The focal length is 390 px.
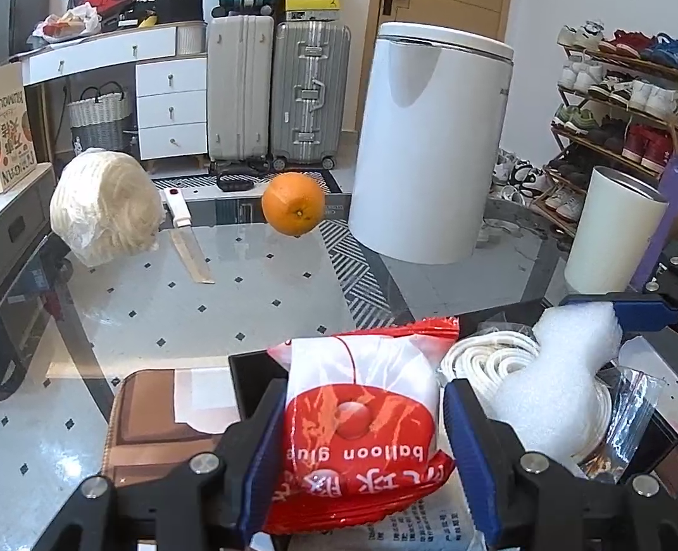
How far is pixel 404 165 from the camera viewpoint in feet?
1.112

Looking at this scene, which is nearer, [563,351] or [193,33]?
[563,351]

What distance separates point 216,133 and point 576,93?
167.1cm

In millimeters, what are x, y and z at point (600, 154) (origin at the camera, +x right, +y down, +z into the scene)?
(1170, -563, 1413)

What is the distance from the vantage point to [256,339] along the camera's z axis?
27.1 centimetres

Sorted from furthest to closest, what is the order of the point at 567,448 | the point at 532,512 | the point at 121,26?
the point at 121,26, the point at 567,448, the point at 532,512

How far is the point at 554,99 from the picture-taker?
5.892 ft

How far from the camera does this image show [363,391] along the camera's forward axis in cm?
10.8

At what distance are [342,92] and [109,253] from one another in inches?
65.62

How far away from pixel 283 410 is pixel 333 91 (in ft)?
6.036

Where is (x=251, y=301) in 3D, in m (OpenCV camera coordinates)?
(-0.070, 0.020, 0.308)

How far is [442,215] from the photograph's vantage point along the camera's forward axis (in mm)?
357

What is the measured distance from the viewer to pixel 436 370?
0.377 ft

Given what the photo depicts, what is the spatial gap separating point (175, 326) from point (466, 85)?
30.3cm

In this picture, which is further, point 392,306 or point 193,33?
point 193,33

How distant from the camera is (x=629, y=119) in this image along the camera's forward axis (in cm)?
119.8

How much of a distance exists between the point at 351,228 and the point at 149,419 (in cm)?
28.3

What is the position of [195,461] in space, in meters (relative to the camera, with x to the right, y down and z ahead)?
(-0.033, 0.041, 0.075)

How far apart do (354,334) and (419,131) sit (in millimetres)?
250

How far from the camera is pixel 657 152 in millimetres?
1047

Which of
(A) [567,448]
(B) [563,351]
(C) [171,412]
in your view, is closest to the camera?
(A) [567,448]

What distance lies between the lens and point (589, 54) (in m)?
1.245

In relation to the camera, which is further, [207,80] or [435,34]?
[207,80]
